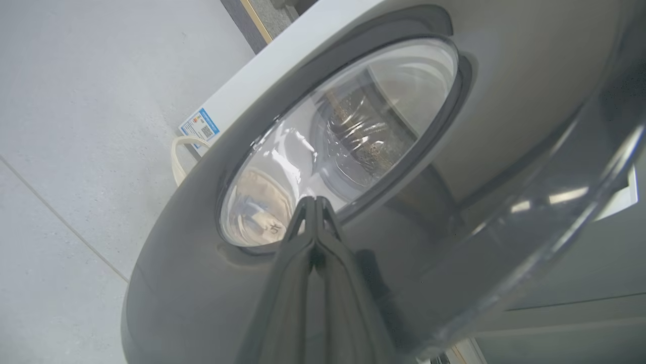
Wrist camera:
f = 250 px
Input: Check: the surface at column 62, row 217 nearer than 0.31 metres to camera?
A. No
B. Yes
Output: A
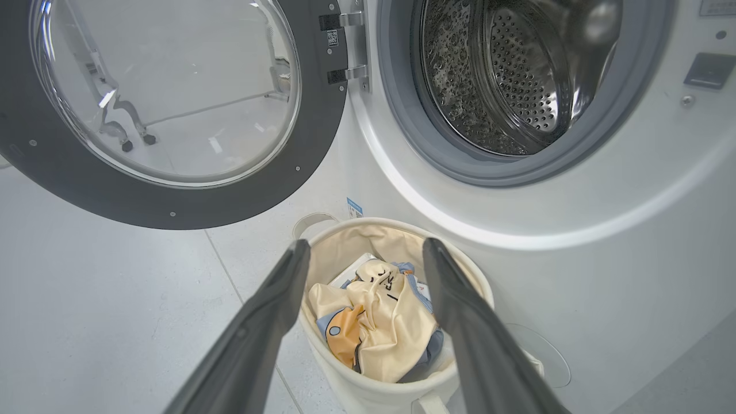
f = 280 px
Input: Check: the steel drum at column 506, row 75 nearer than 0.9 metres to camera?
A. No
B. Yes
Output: B
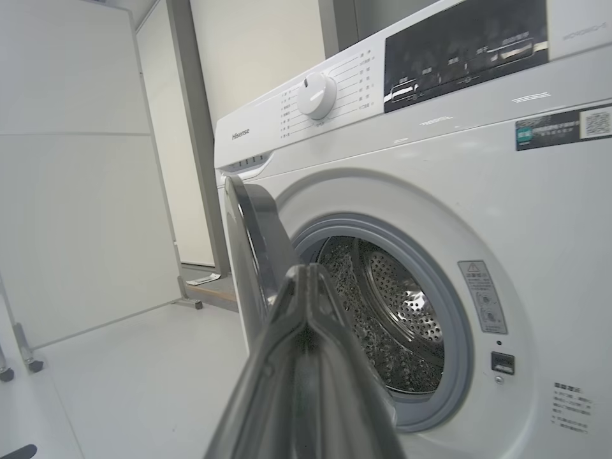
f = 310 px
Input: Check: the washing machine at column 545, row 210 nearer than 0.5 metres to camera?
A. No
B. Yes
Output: B
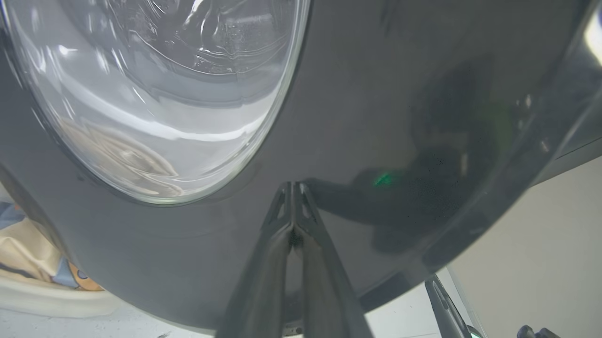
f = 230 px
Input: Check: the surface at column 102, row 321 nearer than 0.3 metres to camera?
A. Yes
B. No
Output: B
